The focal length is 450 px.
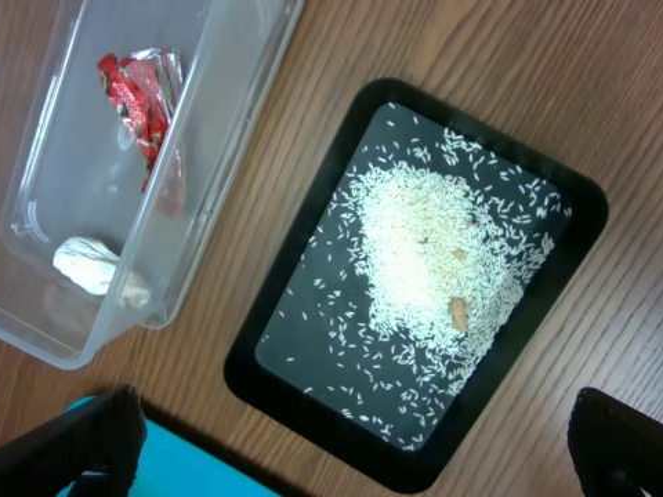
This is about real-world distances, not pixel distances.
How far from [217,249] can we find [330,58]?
184mm

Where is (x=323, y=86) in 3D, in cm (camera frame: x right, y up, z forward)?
(-0.5, 12.7, 35.1)

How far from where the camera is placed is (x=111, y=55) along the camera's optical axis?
14.08 inches

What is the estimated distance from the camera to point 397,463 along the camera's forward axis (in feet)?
1.246

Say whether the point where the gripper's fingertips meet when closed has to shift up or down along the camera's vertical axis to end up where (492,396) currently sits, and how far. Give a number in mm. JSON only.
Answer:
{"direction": "down", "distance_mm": 85}

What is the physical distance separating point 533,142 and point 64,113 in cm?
39.5

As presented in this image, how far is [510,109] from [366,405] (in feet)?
0.861

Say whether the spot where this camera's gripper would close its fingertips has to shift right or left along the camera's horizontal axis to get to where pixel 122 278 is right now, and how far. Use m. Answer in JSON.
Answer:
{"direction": "left", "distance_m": 0.141}

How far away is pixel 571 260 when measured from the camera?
1.047ft

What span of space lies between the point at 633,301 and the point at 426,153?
0.621 ft

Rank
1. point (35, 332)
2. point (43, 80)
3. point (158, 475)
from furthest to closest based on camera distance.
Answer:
point (158, 475), point (43, 80), point (35, 332)

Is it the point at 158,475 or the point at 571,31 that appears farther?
the point at 158,475

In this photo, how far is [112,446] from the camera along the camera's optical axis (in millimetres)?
86

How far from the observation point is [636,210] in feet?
1.018

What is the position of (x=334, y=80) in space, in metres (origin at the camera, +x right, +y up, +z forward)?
(0.003, 0.131, 0.348)

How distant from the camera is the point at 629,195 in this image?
1.016 ft

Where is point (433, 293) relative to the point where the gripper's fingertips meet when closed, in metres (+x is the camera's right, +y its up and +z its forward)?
(0.076, -0.001, 0.256)

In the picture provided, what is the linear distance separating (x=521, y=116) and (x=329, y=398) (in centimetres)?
27.4

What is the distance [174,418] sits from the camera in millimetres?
432

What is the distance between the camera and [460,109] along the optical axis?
1.076ft

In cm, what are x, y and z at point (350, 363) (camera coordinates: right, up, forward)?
(1.6, -9.7, 37.8)

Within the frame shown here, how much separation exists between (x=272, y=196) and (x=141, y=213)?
0.114 metres

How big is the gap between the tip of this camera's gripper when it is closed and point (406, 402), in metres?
0.297

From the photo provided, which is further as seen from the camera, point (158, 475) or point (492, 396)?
point (158, 475)

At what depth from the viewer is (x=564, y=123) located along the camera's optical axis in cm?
31.3

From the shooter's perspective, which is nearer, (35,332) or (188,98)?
(188,98)

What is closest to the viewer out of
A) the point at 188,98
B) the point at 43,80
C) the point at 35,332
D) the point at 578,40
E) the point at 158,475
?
the point at 188,98
